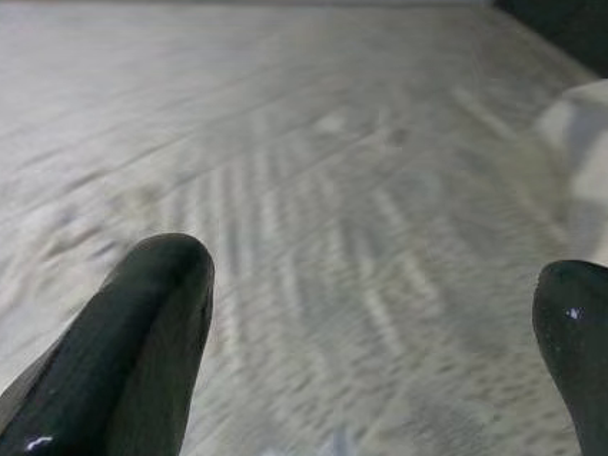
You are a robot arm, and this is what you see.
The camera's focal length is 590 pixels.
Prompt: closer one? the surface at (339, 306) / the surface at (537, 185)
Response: The surface at (339, 306)

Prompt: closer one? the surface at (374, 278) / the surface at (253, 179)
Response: The surface at (374, 278)

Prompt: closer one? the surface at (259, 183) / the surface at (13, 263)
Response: The surface at (13, 263)

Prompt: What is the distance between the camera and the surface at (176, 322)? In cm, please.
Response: 8.5 cm

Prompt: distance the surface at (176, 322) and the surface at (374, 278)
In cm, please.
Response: 54.8 cm

